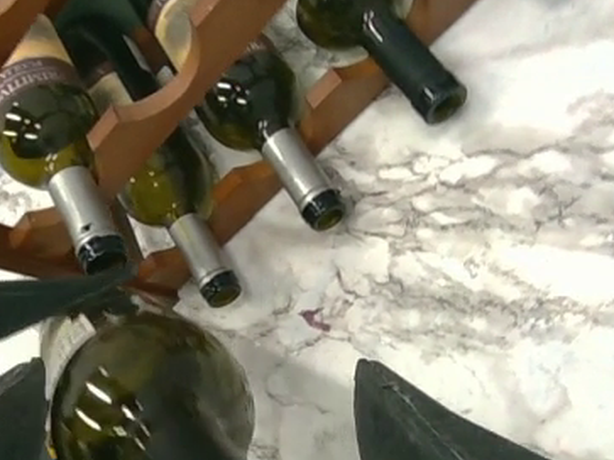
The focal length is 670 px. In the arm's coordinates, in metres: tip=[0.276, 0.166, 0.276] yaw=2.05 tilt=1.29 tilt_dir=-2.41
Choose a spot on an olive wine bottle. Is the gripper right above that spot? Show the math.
Olive wine bottle: pixel (345, 7)
Going straight down, the gripper lands at: (551, 444)
Error right in the picture ≈ -0.063 m
Error up in the picture ≈ 0.272 m
Picture right, in the arm's axes = (cos(yaw), sin(yaw)) = (cos(2.05), sin(2.05)) = (-0.461, 0.887)
Picture up, in the arm's axes = (-sin(yaw), cos(yaw)) = (-0.887, -0.461)
Move = error right * picture right + error up * picture up = -0.063 * (-0.461, 0.887) + 0.272 * (-0.887, -0.461) = (-0.212, -0.181) m
Target = tip + move = (0.276, 0.166) + (-0.212, -0.181) = (0.064, -0.015) m
Length of the move = sqrt((-0.212)^2 + (-0.181)^2) = 0.279 m
Lined up (within 0.02 m)? 0.279 >= 0.02, so no
